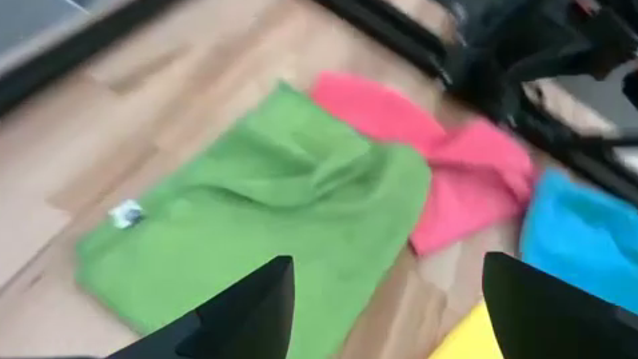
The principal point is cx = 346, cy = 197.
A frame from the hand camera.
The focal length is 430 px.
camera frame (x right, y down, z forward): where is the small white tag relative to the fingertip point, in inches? [-7.1, -0.3, 8.7]
